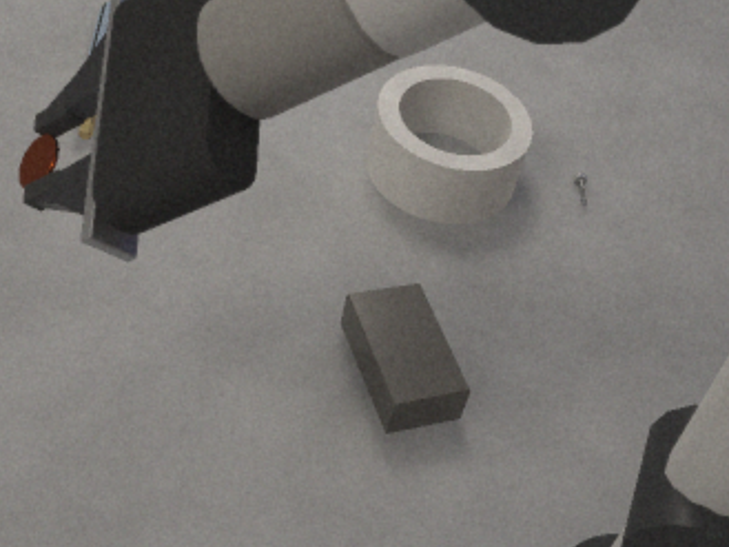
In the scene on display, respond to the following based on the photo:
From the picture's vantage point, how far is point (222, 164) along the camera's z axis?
388 millimetres

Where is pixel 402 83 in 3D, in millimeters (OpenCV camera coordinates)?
(26, -126, 762)

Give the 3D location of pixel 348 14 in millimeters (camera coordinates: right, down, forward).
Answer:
(-4, -79, 356)

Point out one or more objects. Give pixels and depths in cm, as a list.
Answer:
- box [404, 357]: 63.0 cm

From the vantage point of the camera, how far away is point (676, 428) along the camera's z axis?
1.568ft

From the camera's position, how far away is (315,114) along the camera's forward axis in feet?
2.629

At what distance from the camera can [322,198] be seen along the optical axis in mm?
746

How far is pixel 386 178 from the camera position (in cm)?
74.6

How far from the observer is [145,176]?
40.0 centimetres

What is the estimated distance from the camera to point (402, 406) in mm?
610

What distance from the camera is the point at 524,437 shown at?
2.102 feet
